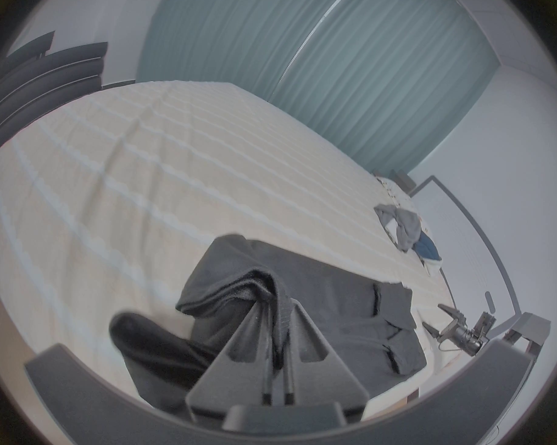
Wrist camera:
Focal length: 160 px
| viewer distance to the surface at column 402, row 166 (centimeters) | 145.2 |
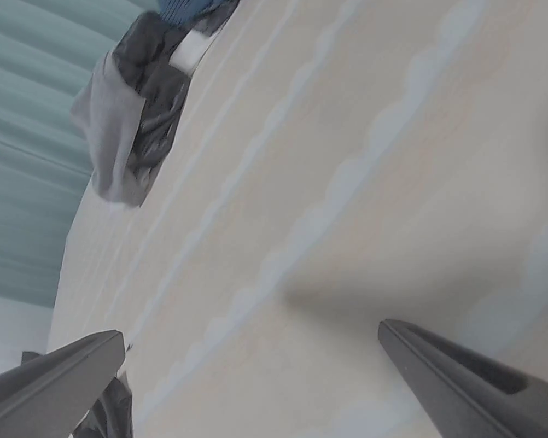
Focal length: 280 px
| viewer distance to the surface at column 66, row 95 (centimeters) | 114.2 |
